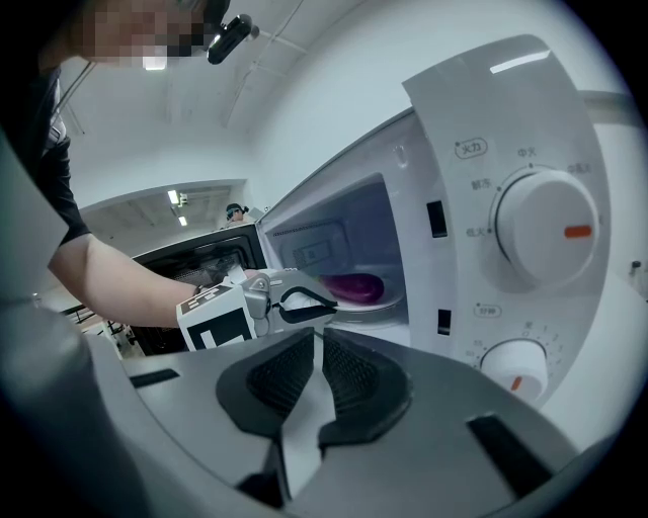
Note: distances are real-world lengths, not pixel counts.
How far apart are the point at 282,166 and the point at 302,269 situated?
190.0 cm

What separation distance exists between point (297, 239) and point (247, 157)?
2.782 m

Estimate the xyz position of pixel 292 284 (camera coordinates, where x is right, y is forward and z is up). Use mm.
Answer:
(-38, 197, -40)

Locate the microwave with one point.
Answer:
(525,121)

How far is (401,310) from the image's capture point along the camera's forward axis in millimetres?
213

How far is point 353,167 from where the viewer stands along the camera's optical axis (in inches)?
4.76

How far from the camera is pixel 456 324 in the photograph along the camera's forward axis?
9.0 centimetres

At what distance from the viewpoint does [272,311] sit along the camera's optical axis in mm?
182

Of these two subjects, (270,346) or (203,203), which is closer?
(270,346)

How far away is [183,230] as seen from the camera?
12.174 ft

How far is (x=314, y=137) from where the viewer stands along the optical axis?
52.66 inches

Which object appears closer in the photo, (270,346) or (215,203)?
(270,346)

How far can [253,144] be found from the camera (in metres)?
2.199

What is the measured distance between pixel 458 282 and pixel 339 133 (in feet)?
4.987

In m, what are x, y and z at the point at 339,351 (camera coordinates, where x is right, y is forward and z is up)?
(0.012, 0.085, -0.060)

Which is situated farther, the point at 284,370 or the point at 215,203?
the point at 215,203

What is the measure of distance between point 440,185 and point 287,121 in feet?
7.263

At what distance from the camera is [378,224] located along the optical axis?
41.0 cm
